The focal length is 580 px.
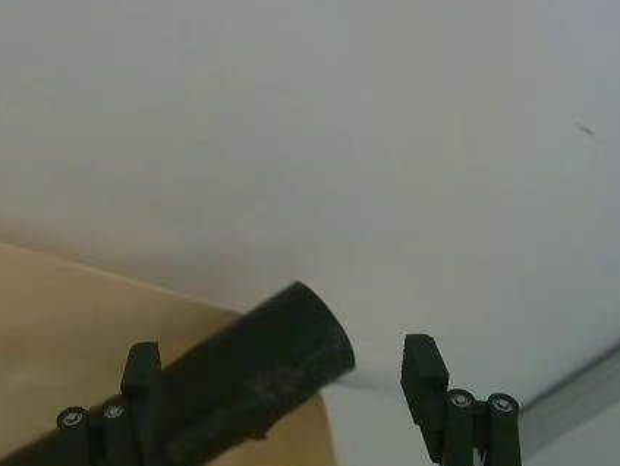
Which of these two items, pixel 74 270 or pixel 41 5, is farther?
pixel 74 270

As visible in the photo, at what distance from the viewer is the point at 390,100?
210 mm

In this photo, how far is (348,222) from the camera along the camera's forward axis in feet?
0.818

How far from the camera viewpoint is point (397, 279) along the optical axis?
27.9 centimetres

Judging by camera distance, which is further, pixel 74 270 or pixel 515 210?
pixel 515 210

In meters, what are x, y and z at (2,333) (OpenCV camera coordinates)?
(-0.131, 0.043, 0.233)

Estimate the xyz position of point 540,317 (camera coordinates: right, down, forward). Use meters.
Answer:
(0.123, 0.045, 0.320)

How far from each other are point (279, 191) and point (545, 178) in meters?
0.112

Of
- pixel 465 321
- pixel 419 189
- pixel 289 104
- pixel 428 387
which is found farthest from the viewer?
pixel 465 321

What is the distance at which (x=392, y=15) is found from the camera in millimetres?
187

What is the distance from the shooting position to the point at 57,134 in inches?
7.88

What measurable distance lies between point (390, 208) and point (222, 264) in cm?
7.7

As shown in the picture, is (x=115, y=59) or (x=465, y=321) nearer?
(x=115, y=59)

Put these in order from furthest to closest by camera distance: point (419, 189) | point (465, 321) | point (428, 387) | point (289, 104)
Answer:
point (465, 321), point (419, 189), point (289, 104), point (428, 387)

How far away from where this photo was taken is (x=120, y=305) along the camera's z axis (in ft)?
0.766

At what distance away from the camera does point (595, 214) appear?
269 mm

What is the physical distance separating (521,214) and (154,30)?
17.4cm

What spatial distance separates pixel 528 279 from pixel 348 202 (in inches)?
4.43

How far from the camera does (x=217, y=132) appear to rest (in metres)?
0.209

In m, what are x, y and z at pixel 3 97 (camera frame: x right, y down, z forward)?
(-0.105, -0.047, 0.187)

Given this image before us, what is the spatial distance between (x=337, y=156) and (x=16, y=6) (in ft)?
0.398

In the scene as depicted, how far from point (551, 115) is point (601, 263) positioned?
0.105 metres

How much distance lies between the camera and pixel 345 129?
216mm
